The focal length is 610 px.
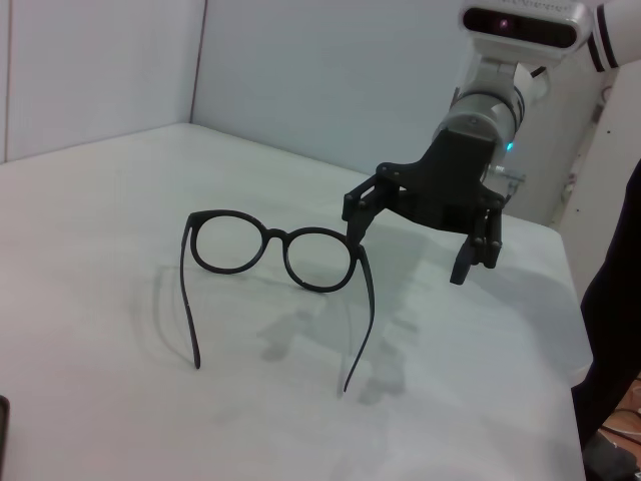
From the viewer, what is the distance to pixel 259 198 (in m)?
0.71

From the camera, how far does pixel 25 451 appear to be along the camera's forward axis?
0.967 feet

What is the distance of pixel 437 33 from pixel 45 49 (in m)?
0.49

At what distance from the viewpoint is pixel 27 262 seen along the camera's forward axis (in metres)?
0.46

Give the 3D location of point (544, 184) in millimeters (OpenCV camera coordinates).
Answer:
(702, -177, 1873)

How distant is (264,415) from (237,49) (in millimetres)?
703

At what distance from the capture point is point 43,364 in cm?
35.6

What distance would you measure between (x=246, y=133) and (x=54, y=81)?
0.34 meters

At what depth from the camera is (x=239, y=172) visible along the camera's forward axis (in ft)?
2.59

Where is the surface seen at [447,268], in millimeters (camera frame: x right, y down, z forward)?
(139, 26, 635)

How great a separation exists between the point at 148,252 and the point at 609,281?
0.89 meters

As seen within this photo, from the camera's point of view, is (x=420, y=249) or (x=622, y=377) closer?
(x=420, y=249)

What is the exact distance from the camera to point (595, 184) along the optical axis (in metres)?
1.79

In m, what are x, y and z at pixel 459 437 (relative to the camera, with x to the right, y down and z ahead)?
(0.089, 0.119, 0.376)

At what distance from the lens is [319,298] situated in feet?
1.67

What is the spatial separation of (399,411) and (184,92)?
2.282 ft

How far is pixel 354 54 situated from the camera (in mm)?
876

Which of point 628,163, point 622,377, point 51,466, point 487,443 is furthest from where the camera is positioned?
point 628,163

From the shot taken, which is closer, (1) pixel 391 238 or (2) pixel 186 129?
(1) pixel 391 238

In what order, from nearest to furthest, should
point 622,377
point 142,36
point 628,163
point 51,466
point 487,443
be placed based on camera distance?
point 51,466 → point 487,443 → point 142,36 → point 622,377 → point 628,163

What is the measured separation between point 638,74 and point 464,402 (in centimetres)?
160.1

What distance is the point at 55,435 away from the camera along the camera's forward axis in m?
0.31
